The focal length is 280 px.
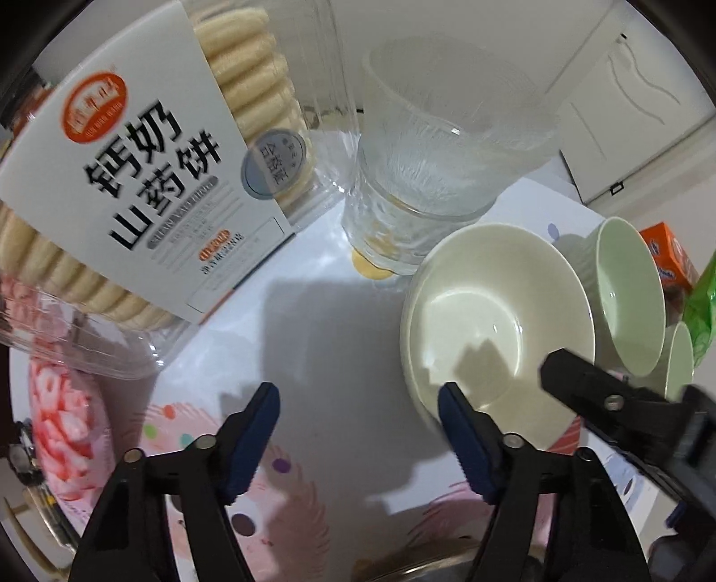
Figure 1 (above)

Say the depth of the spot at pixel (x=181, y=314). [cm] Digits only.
13.0
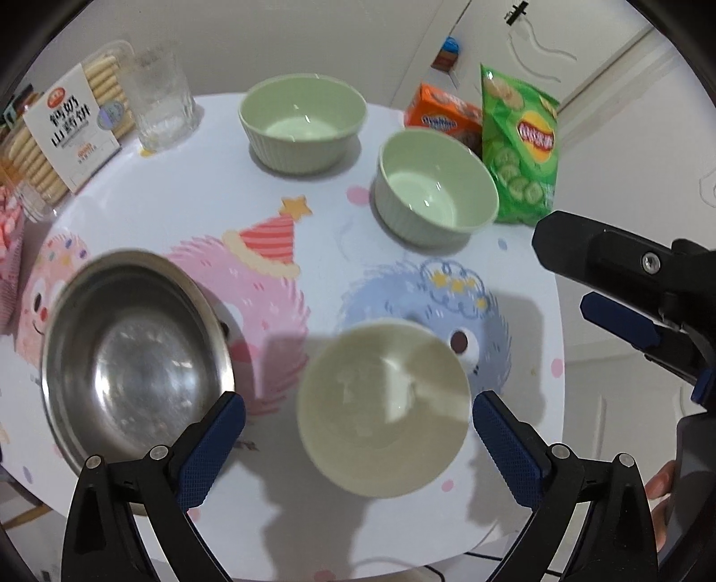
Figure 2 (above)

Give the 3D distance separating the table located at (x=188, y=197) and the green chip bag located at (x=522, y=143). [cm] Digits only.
34.4
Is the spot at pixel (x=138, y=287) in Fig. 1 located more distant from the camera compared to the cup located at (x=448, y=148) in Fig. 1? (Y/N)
Y
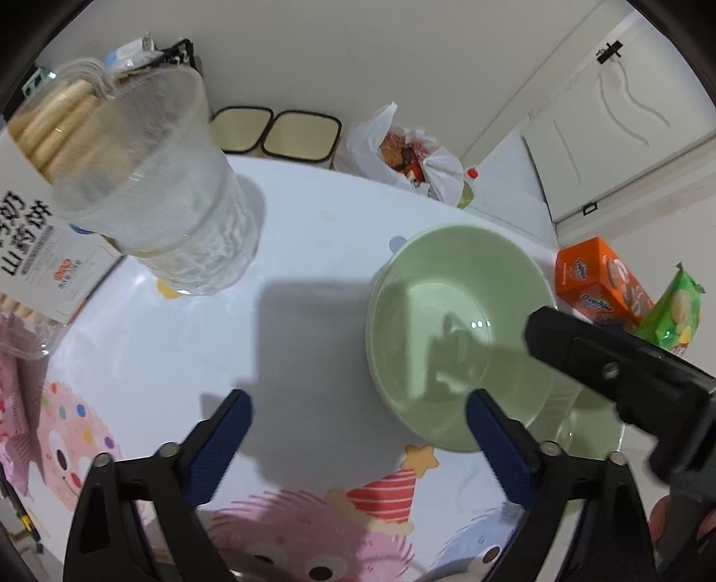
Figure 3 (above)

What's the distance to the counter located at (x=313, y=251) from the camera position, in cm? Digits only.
17.6
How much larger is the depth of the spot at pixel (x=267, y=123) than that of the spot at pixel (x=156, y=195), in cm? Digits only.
59.6
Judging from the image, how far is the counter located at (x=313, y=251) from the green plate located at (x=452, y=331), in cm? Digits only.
10.9
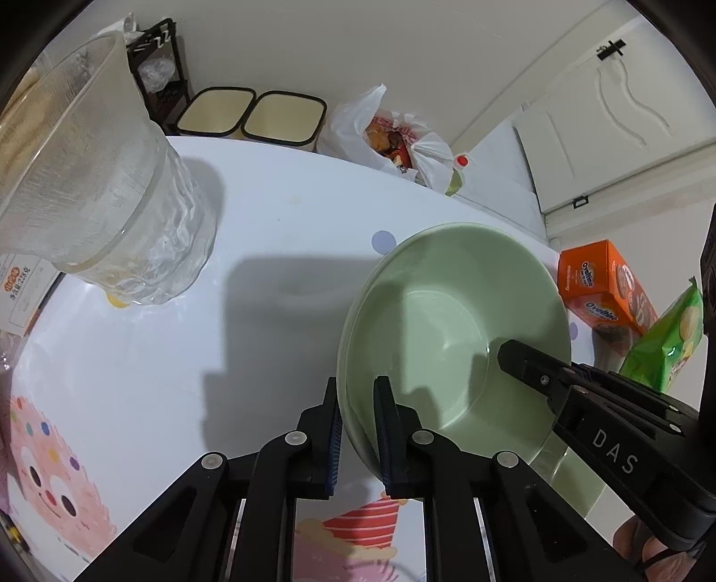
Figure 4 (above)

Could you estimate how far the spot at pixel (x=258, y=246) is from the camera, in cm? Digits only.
13.8
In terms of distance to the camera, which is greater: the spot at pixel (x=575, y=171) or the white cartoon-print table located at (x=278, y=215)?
spot at pixel (x=575, y=171)
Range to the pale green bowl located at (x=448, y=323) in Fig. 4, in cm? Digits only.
15.3
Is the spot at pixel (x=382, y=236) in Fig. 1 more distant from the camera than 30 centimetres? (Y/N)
N
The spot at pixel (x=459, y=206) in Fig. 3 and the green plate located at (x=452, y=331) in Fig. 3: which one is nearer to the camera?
green plate located at (x=452, y=331) in Fig. 3
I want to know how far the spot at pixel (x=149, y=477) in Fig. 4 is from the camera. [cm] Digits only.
10.9
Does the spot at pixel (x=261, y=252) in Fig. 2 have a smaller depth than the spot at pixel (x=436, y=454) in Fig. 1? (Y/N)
N
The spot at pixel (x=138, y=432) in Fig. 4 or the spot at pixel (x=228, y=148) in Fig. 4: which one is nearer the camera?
spot at pixel (x=138, y=432) in Fig. 4
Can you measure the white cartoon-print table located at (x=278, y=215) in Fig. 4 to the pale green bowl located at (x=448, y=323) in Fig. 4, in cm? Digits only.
11.4
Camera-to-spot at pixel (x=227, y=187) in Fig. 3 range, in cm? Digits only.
11.2
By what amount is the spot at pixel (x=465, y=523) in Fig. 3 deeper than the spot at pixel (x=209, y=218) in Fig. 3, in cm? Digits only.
6.1
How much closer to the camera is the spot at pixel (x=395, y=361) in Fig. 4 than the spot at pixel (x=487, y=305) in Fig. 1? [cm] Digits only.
2.5
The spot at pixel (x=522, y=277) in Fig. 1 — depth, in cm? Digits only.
14.0
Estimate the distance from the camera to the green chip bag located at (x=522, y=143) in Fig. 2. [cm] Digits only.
21.4
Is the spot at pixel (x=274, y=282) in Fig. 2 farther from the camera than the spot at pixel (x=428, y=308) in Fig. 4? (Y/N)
Y
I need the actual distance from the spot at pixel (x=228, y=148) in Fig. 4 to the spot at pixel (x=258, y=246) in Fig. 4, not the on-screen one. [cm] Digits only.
7.4
